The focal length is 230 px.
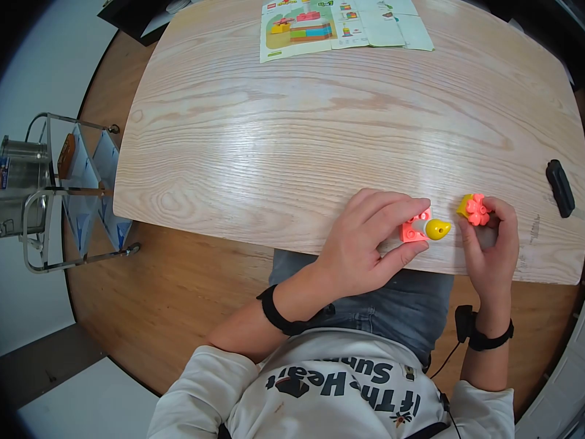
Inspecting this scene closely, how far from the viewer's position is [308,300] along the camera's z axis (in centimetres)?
25.6

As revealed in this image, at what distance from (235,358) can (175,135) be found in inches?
14.77

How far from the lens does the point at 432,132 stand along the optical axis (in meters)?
0.25

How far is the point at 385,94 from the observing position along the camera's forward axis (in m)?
0.26

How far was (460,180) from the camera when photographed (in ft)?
0.80

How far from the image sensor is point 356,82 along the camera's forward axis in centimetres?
27.2

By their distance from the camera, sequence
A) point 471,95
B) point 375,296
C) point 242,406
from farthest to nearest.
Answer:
1. point 375,296
2. point 471,95
3. point 242,406

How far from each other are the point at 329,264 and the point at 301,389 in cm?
15.7

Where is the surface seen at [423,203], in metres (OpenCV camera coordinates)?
(0.121, -0.017, 0.185)

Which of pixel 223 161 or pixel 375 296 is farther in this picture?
pixel 375 296

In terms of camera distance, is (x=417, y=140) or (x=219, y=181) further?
(x=219, y=181)

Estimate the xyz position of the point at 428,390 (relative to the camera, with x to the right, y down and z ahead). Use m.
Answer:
(0.180, 0.233, 0.199)

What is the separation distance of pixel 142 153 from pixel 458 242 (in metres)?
0.57

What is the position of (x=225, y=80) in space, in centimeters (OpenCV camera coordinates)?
(-11.9, -23.8, 32.3)

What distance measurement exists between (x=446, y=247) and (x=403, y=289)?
0.619ft

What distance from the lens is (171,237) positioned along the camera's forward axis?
3.971 ft

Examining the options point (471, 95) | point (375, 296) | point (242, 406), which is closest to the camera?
point (242, 406)

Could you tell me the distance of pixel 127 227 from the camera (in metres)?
1.11

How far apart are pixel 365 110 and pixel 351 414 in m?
0.38

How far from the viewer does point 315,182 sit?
0.961 ft

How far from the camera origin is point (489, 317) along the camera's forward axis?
0.20m

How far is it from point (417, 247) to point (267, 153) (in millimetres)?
228
